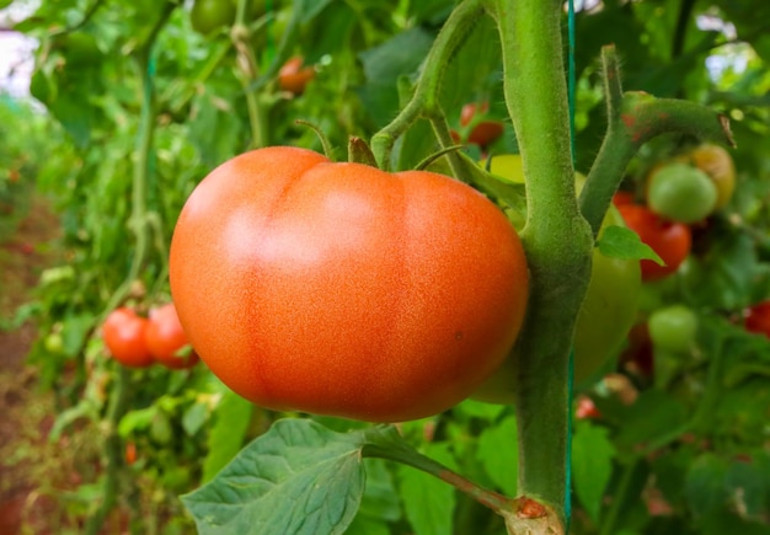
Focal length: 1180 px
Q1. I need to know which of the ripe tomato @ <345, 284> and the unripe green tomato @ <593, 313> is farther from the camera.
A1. the unripe green tomato

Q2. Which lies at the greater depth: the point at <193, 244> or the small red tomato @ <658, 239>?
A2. the small red tomato @ <658, 239>

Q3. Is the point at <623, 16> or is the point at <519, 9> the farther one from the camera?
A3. the point at <623, 16>

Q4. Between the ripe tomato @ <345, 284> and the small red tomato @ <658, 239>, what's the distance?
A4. approximately 27.8 cm

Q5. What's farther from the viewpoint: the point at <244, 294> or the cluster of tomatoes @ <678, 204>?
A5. the cluster of tomatoes @ <678, 204>

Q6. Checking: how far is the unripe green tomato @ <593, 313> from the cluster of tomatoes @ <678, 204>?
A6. approximately 20.9 cm

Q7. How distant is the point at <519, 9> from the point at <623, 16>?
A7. approximately 24.1 cm

